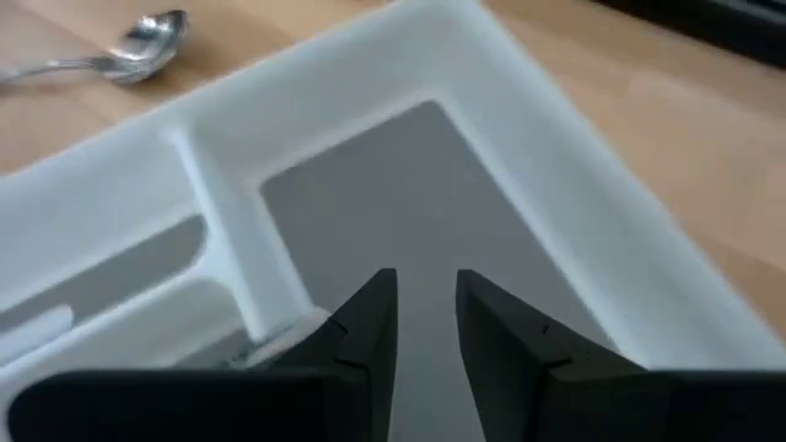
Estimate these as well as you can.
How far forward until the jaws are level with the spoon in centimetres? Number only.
13
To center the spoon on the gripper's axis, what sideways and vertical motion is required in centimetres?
left: 14, up: 7
